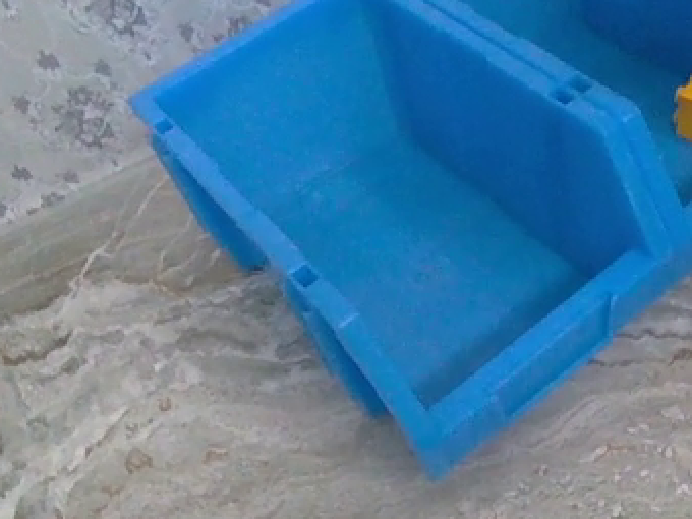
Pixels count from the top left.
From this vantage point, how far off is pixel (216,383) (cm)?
About 44.9 centimeters.

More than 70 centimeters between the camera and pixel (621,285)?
No.

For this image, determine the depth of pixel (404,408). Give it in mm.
About 321 millimeters.

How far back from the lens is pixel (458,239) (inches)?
About 18.2 inches.

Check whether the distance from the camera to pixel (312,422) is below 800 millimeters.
Yes.

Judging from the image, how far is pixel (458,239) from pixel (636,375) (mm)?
About 132 millimeters.

